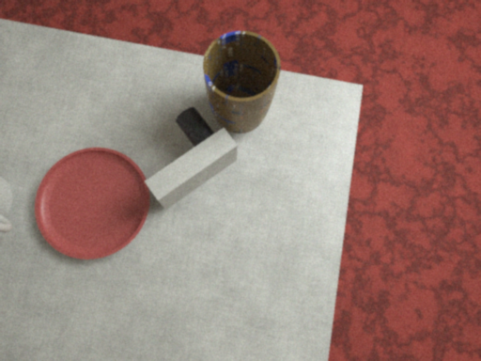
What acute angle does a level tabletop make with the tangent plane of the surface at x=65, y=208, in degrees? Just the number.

0

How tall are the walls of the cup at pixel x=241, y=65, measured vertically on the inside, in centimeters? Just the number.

10.9

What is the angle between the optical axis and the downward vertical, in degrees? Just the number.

14

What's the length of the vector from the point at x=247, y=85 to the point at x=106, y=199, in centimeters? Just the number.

24.1

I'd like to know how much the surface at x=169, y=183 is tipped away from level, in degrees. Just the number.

1

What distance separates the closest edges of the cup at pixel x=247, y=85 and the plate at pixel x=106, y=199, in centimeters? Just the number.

11.7

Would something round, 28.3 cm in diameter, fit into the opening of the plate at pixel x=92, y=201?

No

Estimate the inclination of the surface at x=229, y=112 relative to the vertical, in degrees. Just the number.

1

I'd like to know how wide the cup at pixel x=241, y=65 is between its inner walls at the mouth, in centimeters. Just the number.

7.8

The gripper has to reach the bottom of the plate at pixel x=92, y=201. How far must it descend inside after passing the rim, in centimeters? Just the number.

0.8

